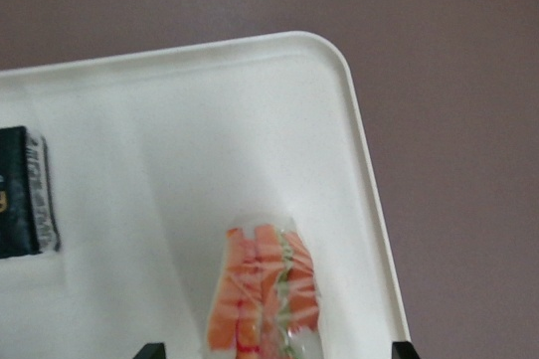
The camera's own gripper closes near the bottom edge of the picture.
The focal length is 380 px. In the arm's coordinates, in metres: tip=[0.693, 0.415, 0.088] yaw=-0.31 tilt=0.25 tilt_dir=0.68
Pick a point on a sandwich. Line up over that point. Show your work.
Sandwich: pixel (268, 323)
Going straight down, the gripper lands at: (279, 334)
Gap right in the image ≈ -0.006 m
Gap up in the image ≈ 0.005 m
Image right, in the arm's axes = (cos(yaw), sin(yaw)) = (cos(-0.31), sin(-0.31)) = (0.952, -0.305)
Image up, in the arm's axes = (-sin(yaw), cos(yaw)) = (0.305, 0.952)
Move = gap right · image right + gap up · image up = -0.006 · (0.952, -0.305) + 0.005 · (0.305, 0.952) = (-0.004, 0.007) m
Goal = tip + move = (0.693, 0.415) + (-0.004, 0.007) = (0.689, 0.422) m
Distance to move = √((-0.004)² + 0.007²) = 0.008 m
Lined up before moving (within 0.02 m)? 0.008 < 0.02, so yes
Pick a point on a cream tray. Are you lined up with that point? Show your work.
Cream tray: pixel (183, 124)
Going straight down, the gripper lands at: (279, 334)
Gap right in the image ≈ -0.056 m
Gap up in the image ≈ 0.121 m
Image right, in the arm's axes = (cos(yaw), sin(yaw)) = (cos(-0.31), sin(-0.31)) = (0.952, -0.305)
Image up, in the arm's axes = (-sin(yaw), cos(yaw)) = (0.305, 0.952)
Move = gap right · image right + gap up · image up = -0.056 · (0.952, -0.305) + 0.121 · (0.305, 0.952) = (-0.016, 0.132) m
Goal = tip + move = (0.693, 0.415) + (-0.016, 0.132) = (0.677, 0.547) m
Distance to move = √((-0.016)² + 0.132²) = 0.133 m
Lined up (within 0.02 m)? 0.133 ≥ 0.02, so no
